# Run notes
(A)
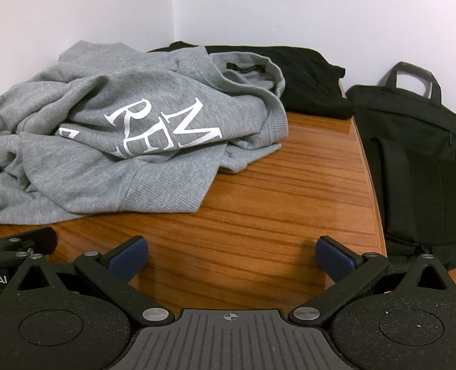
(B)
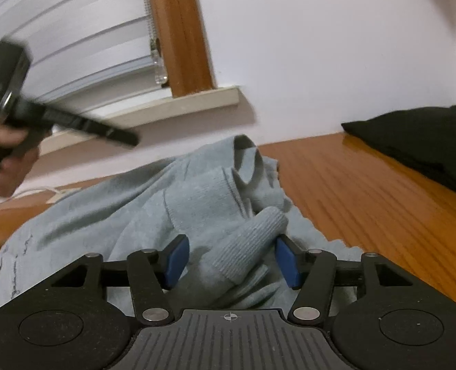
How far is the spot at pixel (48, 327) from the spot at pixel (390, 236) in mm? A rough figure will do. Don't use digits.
Two hundred thirty-eight millimetres
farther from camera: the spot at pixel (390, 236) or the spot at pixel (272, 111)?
The spot at pixel (272, 111)
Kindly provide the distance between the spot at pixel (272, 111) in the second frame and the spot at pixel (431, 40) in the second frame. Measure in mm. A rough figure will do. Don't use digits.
Three hundred seventy-nine millimetres
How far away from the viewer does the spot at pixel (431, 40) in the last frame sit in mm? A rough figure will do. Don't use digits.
Three hundred fifty-four millimetres
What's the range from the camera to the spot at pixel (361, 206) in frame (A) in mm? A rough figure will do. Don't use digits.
One hundred ninety-three millimetres
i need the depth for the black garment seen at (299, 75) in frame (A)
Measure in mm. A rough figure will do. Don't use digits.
Three hundred sixty millimetres
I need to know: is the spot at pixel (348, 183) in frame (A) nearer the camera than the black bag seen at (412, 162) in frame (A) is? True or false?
True
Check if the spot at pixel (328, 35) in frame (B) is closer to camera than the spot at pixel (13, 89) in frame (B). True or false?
False
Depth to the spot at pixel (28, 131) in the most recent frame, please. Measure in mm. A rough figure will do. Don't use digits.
Two hundred four millimetres
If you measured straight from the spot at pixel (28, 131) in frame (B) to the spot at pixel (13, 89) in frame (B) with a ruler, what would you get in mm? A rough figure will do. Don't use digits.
Fifty-four millimetres
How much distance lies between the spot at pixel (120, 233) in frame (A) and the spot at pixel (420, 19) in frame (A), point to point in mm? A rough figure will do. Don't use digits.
Seven hundred forty-three millimetres
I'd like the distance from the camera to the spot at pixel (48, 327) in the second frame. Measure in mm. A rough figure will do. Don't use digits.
Forty-six millimetres
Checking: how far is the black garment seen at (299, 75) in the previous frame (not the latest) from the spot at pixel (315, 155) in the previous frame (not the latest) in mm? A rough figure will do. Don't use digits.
One hundred seventy-three millimetres
